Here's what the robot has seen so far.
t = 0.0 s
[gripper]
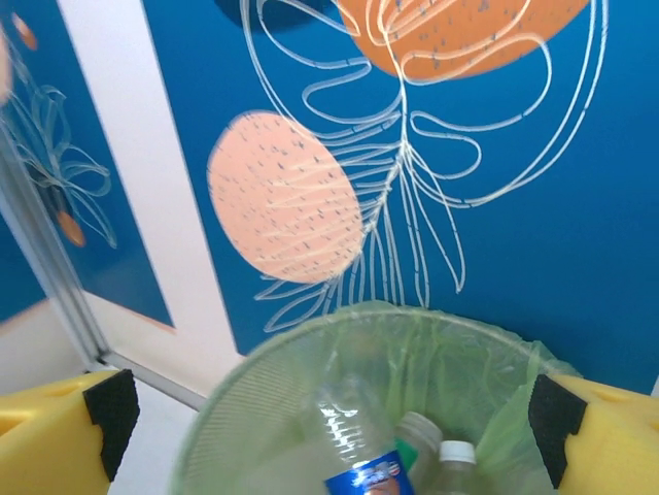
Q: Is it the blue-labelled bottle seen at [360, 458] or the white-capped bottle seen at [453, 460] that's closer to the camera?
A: The blue-labelled bottle.
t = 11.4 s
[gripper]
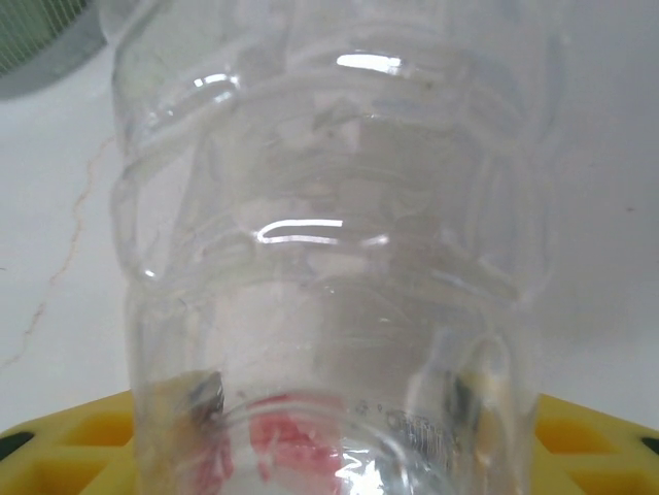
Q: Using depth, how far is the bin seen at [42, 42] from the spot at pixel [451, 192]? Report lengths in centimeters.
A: About 17.7 centimetres.
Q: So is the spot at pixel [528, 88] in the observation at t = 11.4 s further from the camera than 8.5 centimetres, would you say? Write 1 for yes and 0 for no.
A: 1
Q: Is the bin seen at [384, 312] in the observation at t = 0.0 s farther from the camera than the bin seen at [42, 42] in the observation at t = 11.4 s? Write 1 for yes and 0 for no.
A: 1
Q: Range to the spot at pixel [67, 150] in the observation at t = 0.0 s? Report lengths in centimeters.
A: About 52.1 centimetres.
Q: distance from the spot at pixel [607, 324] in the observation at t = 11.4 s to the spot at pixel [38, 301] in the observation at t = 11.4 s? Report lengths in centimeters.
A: About 23.0 centimetres.
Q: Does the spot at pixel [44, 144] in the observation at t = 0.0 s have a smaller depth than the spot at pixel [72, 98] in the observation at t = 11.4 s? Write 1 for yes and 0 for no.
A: 0
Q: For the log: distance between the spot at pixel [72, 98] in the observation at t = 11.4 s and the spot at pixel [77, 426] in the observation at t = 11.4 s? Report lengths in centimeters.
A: About 17.3 centimetres.
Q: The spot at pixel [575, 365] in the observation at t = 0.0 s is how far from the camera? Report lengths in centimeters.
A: About 29.7 centimetres.
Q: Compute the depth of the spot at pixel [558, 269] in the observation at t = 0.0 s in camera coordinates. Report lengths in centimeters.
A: About 27.1 centimetres.
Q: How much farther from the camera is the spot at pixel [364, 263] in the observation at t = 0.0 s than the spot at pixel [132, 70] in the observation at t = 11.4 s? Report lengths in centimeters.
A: 17.5 centimetres.
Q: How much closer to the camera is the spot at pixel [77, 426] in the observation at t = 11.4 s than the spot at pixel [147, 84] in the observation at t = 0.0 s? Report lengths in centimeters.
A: 32.4 centimetres.
